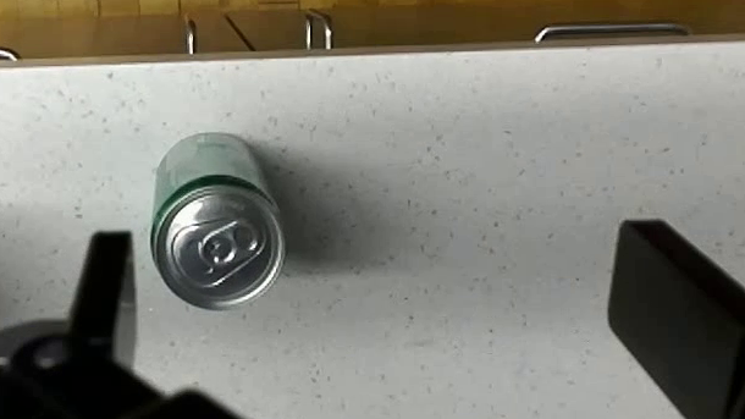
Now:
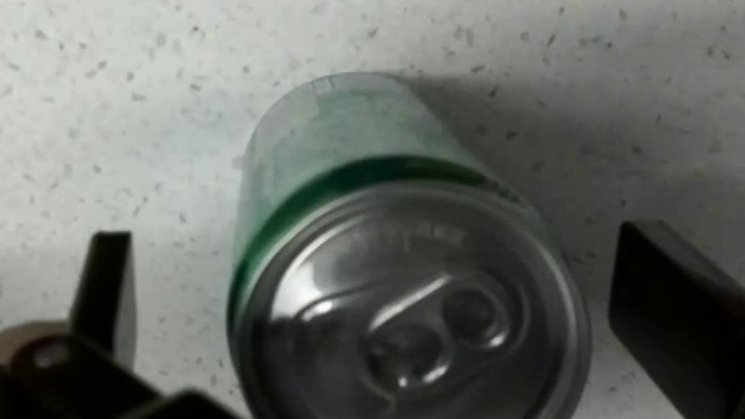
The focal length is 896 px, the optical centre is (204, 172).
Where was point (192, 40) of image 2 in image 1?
[138, 106]
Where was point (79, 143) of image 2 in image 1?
[72, 151]
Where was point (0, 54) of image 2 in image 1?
[37, 100]
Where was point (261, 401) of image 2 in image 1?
[161, 262]
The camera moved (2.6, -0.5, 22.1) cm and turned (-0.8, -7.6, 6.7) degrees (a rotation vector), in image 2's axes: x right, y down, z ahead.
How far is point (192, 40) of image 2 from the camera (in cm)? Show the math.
Match in image 1: (138, 106)
Lens distortion: small
With the camera's turn undone = (138, 106) rotated by (0.8, 7.6, -6.7) degrees = (249, 95)
Shift in x = 249 - 192 = 57 px
Pixels from centre = 249 - 204 = 45 px
Depth = (focal length · move right - pixels from centre · move ahead) / shift = (896 · 2.6 - 45 · 22.1) / 57 = (2329.6 - 994.5) / 57 = 1335.1 / 57 = 23.4 cm
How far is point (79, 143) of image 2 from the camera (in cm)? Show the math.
Match in image 1: (72, 151)
Lens distortion: small
With the camera's turn undone = (72, 151) rotated by (0.8, 7.6, -6.7) degrees = (189, 147)
Shift in x = 189 - 79 = 110 px
Pixels from centre = 189 - 204 = -15 px
Depth = (focal length · move right - pixels from centre · move ahead) / shift = (896 · 2.6 - (-15) · 22.1) / 110 = (2329.6 - (-331.5)) / 110 = 2661.1 / 110 = 24.2 cm
